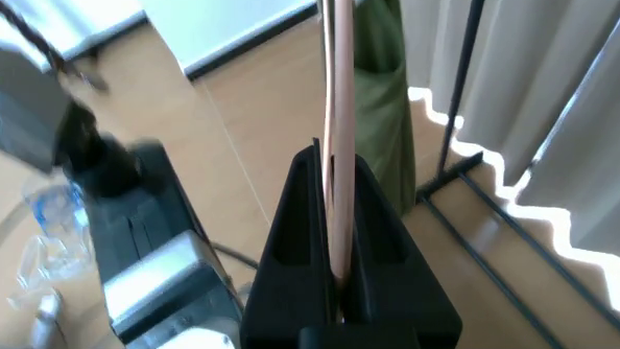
How far back from the lens is point (204, 103)?
~1.70 m
How far back from the lens is point (446, 182)?
~1.17 m
How far back from the lens is point (302, 16)?
~1.83 m
How far back from the lens is point (27, 211)?
~1.61 m
How far back from the lens is point (503, 180)?
~1.07 m
